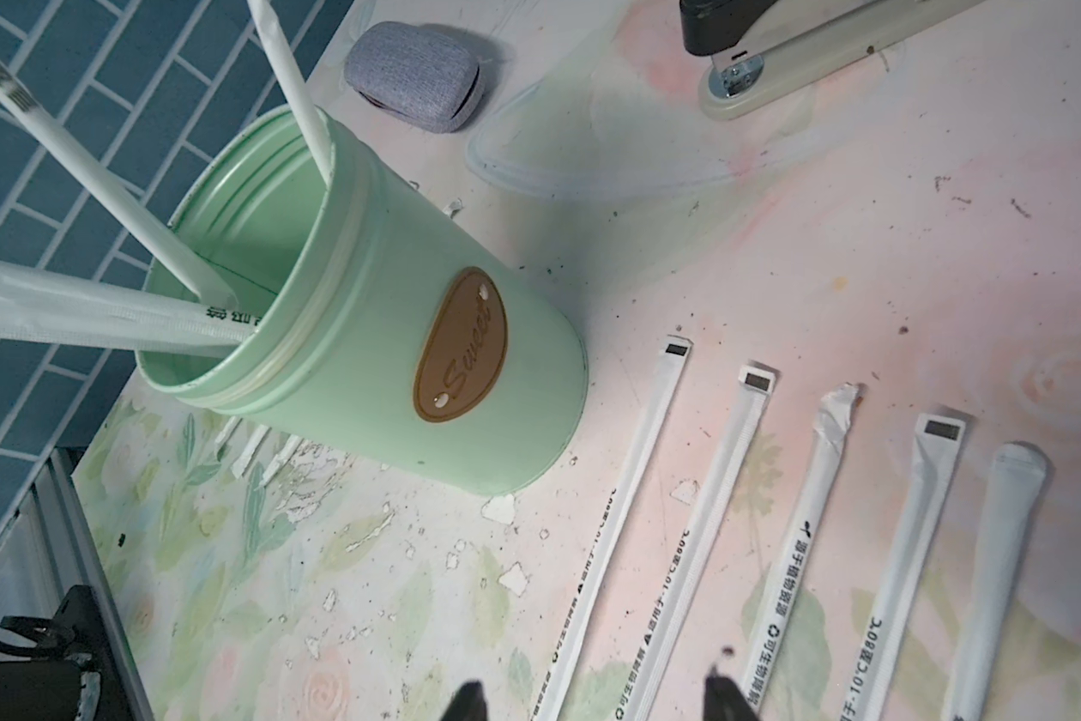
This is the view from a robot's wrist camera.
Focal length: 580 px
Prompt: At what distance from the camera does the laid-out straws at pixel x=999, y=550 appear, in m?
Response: 0.192m

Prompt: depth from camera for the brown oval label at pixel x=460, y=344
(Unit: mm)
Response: 219mm

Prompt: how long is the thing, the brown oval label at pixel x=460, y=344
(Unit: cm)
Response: 5.7cm

